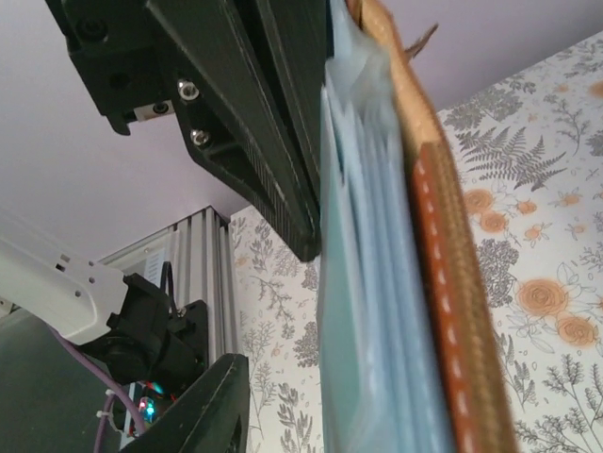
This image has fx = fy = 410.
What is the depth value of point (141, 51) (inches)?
Around 5 in.
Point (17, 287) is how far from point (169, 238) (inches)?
Around 15 in.
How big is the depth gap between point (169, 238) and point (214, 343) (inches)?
Around 8 in.
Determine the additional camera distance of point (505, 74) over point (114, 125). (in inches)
Around 20 in.
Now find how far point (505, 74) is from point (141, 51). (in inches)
Around 27 in.
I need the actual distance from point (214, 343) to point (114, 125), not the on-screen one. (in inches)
Around 16 in.
